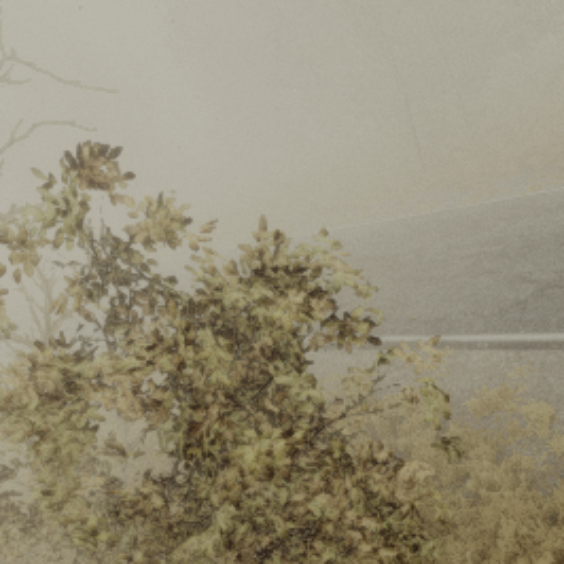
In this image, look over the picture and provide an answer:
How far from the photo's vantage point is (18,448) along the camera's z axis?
8.02 m

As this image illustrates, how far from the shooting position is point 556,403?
939cm

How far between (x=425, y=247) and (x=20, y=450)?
12272 millimetres

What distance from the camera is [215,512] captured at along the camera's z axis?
563cm

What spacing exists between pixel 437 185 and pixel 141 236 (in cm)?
1964

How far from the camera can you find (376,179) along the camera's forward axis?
27.8 meters

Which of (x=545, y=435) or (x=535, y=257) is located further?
(x=535, y=257)

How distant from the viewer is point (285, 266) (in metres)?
4.85

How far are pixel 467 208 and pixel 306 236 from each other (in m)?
7.25

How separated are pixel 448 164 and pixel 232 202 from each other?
1786 centimetres

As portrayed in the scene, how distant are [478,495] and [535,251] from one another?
287 inches

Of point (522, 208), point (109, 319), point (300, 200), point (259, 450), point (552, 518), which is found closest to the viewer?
point (259, 450)

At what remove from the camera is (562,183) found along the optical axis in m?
18.4

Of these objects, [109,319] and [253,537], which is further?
[109,319]

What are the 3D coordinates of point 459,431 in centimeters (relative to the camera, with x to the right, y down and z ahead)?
(260, 219, 946)

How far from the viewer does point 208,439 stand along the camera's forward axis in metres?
4.28

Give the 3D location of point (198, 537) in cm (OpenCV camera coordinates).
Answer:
(-70, 218, 564)

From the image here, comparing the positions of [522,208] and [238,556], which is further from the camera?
[522,208]

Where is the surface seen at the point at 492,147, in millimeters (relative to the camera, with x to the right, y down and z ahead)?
(7978, -4889, 25648)

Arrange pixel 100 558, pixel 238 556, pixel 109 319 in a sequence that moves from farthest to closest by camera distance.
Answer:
pixel 100 558
pixel 109 319
pixel 238 556
